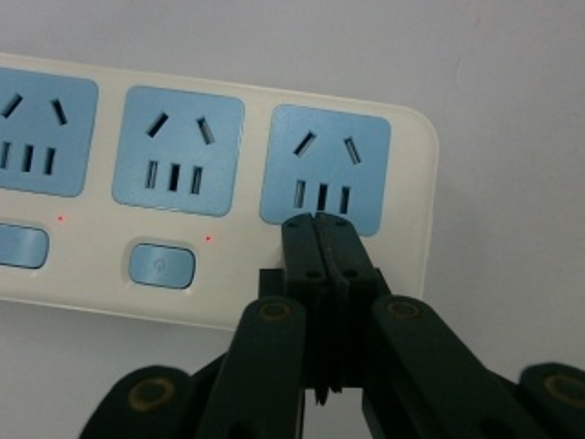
Which object has the greater depth, the spot at (236,364) or the spot at (474,269)? The spot at (474,269)
Depth to the white table at (553,138), please. 147 mm
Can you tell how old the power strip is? No, I can't tell its age from this photo.
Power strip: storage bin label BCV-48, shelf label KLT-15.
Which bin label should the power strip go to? The power strip should go to the bin labelled BCV-48.
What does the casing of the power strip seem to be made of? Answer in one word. Plastic
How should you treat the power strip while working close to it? I should keep my gripper tips and anything metal out of the slots, since it may be live.
Please report the distance between the lens and the power strip at (169,183). 111 mm
